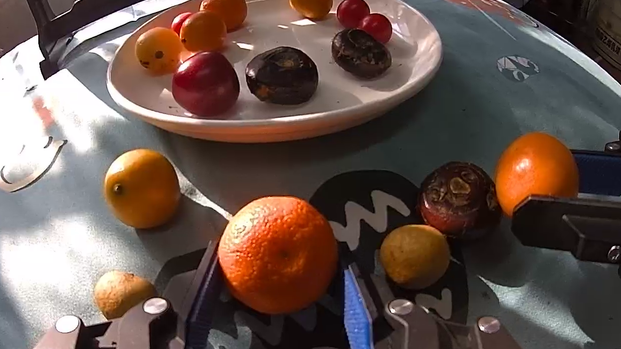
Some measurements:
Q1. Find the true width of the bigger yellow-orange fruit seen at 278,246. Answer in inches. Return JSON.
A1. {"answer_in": 1.6}

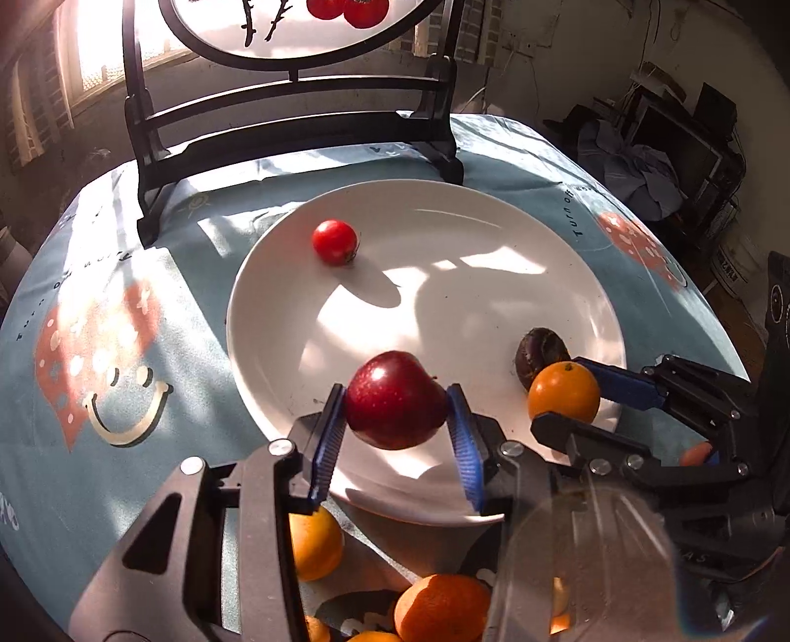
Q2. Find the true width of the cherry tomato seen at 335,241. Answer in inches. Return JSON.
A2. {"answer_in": 1.3}

